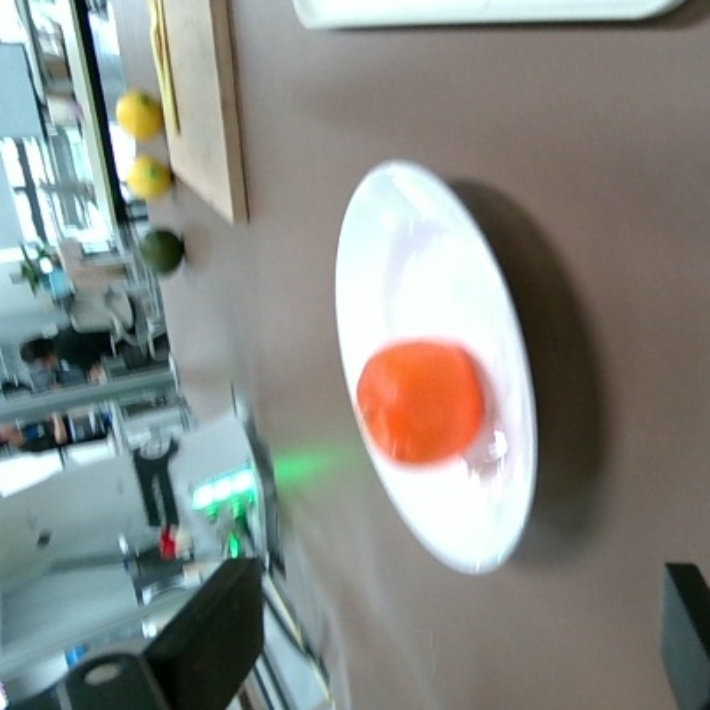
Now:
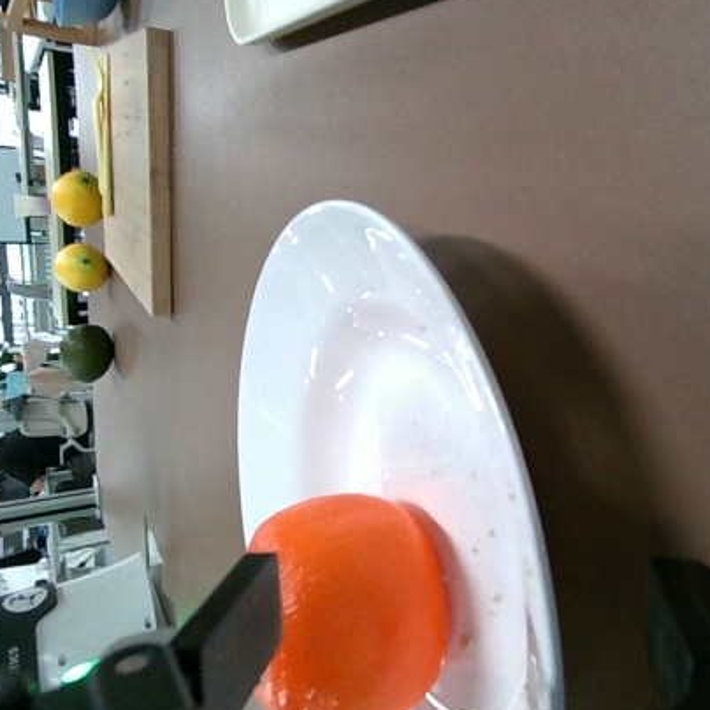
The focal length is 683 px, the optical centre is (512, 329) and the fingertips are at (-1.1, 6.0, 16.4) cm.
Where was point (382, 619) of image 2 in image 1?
[445, 401]
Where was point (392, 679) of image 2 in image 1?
[451, 431]
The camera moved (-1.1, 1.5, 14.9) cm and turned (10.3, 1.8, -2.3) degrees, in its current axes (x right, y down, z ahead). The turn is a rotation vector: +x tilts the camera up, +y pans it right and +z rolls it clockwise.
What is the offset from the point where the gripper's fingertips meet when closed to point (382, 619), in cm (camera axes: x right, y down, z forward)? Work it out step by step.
In image 1: (445, 401)
Lens distortion: small
With the camera's turn undone = (445, 401) rotated by (-10.3, -1.8, 2.3) degrees = (415, 526)
Shift in y = 526 - 619 = -93 px
Pixels from centre = 526 - 329 = 197 px
Depth = (focal length * move down - pixels from centre * move ahead) / shift = (683 * 1.5 - 197 * 14.9) / (-93) = (1024.5 - 2935.3) / (-93) = -1910.8 / (-93) = 20.5 cm
Right of the camera = (x - centre x) * depth / focal length = (382 - 512) * 20.5 / 683 = -3.9 cm
Down from the camera = (y - centre y) * depth / focal length = (619 - 329) * 20.5 / 683 = 8.7 cm
From the fingertips = (right, down, depth) - fingertips = (-3.9, 8.7, 20.5) - (-1.1, 6.0, 16.4) = (-2.8, 2.7, 4.1) cm
Between the fingers? no
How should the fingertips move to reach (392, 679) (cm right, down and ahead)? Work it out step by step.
In image 1: (451, 431)
Lens distortion: small
With the camera's turn undone = (451, 431) rotated by (-10.3, -1.8, 2.3) degrees = (419, 559)
Shift in y = 559 - 679 = -120 px
Pixels from centre = 559 - 329 = 230 px
Depth = (focal length * move down - pixels from centre * move ahead) / shift = (683 * 1.5 - 230 * 14.9) / (-120) = (1024.5 - 3427) / (-120) = -2402.5 / (-120) = 20.0 cm
Right of the camera = (x - centre x) * depth / focal length = (392 - 512) * 20.0 / 683 = -3.5 cm
Down from the camera = (y - centre y) * depth / focal length = (679 - 329) * 20.0 / 683 = 10.2 cm
From the fingertips = (right, down, depth) - fingertips = (-3.5, 10.2, 20.0) - (-1.1, 6.0, 16.4) = (-2.4, 4.2, 3.6) cm
Between the fingers? no
